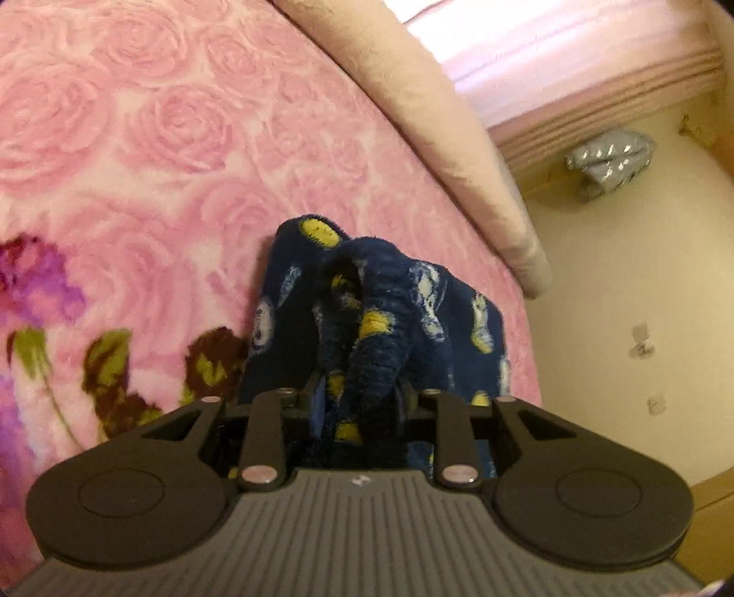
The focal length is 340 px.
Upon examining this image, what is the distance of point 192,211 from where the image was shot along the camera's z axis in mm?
209

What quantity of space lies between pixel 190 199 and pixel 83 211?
8.0 cm

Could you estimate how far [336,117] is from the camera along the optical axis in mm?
445

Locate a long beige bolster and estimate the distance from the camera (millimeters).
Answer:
(436,106), 652 millimeters

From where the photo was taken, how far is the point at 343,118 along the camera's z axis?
0.465 m

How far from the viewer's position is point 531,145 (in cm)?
195.9

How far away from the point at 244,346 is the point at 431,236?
0.430 metres

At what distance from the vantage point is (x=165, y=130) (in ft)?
0.675

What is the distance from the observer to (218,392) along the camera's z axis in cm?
18.0

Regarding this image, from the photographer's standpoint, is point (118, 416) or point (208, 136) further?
point (208, 136)

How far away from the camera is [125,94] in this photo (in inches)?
7.05

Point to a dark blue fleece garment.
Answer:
[381,317]

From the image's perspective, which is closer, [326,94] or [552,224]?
[326,94]

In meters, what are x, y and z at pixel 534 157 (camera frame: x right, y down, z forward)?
(1.240, -0.967, 2.039)

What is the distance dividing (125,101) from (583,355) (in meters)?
1.988

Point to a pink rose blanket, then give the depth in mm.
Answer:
(138,138), 184 mm

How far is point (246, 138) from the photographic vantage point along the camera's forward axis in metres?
0.281

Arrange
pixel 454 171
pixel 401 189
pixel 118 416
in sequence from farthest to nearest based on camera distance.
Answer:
pixel 454 171
pixel 401 189
pixel 118 416

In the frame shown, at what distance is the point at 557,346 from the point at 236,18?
196.1cm

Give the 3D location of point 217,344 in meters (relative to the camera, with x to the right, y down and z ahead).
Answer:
(-0.084, 0.030, 0.192)
